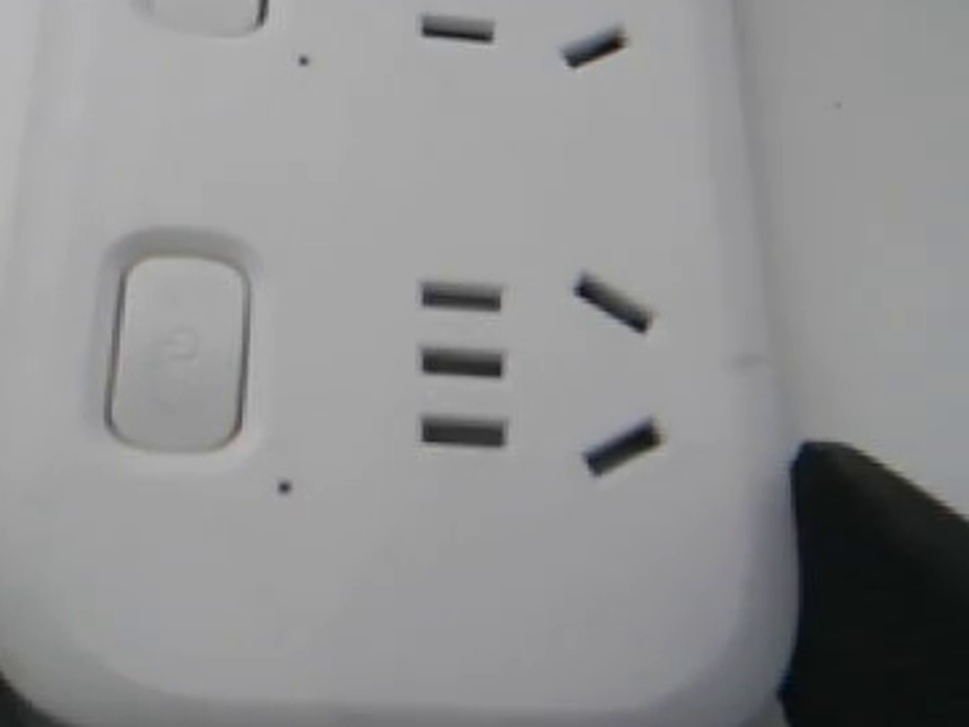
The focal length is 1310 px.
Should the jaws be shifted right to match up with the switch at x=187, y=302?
No
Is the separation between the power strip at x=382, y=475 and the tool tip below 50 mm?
Yes
